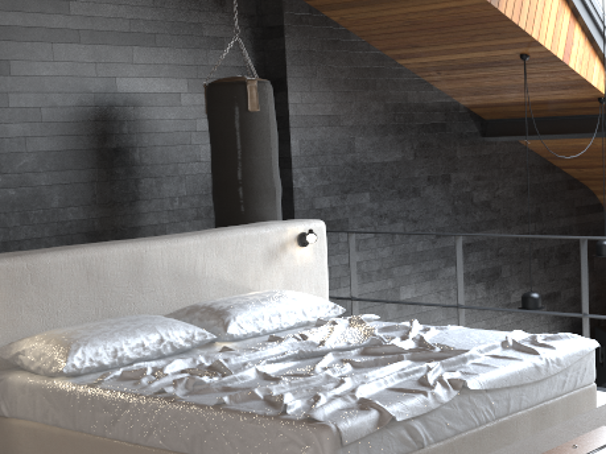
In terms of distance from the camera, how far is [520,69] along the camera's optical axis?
29.0 ft

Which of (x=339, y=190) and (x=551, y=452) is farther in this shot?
(x=339, y=190)

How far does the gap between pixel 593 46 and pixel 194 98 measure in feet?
10.1

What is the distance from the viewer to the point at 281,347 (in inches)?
206

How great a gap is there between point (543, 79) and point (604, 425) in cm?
552

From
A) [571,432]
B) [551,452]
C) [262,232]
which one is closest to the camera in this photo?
[551,452]

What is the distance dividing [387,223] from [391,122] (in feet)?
2.62

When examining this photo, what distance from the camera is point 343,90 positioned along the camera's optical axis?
347 inches

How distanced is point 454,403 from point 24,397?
1.86m

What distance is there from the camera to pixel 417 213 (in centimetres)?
949

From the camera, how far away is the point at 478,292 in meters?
10.1

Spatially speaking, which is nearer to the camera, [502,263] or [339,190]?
[339,190]

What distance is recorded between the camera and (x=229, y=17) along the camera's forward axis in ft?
27.0

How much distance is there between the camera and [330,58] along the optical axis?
8.71 m

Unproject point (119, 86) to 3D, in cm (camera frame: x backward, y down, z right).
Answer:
(-754, -88, -114)

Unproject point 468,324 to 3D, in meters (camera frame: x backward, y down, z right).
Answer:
(-10.04, 0.84, 1.43)

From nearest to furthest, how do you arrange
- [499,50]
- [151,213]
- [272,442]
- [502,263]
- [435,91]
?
[272,442], [151,213], [499,50], [435,91], [502,263]

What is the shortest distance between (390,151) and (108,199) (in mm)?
2612

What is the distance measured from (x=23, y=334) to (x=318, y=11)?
4127mm

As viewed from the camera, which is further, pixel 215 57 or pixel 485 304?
pixel 485 304

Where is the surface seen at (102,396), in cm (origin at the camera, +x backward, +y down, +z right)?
(-465, 67, -78)

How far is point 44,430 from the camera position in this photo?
16.1 feet

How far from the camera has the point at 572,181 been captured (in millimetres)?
11268
